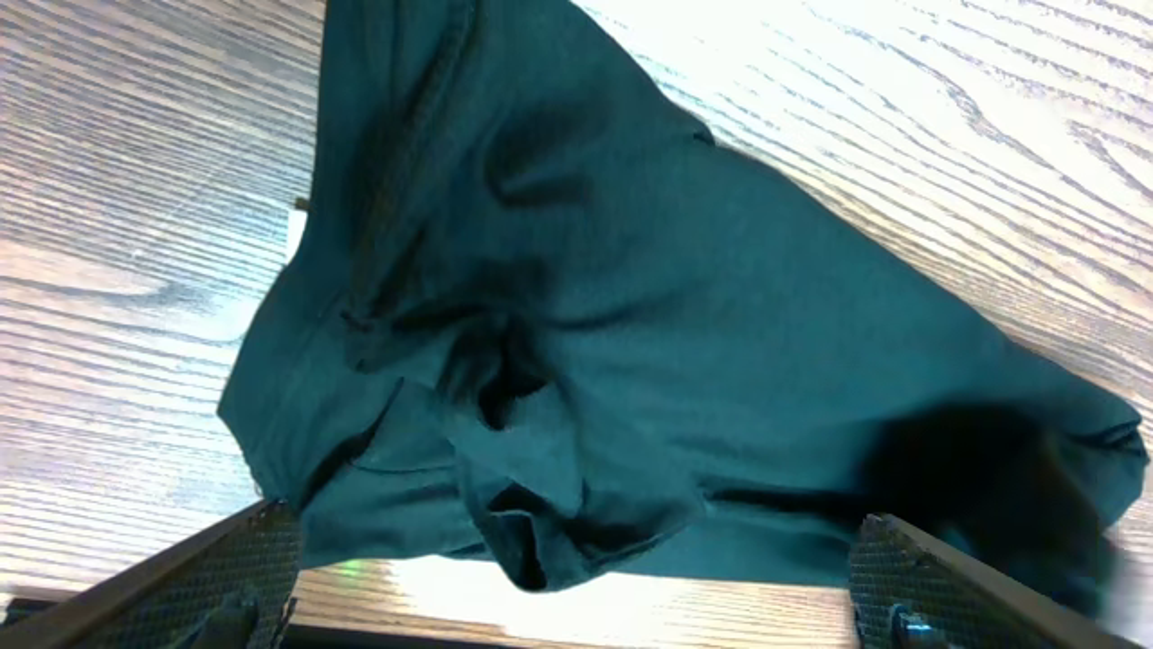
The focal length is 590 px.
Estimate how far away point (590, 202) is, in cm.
19.9
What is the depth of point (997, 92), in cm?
19.9
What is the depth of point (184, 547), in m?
0.073
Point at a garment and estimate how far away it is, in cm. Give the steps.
Pixel: (685, 343)
Endpoints: (288, 265), (1039, 355)
Span in pixels = √((1039 - 288)² + (355 - 265)²) = 756 px
True span ≈ 31.6 cm
Depth = focal length · true span / span in pixels = 590 · 31.6 / 756 = 24.7 cm
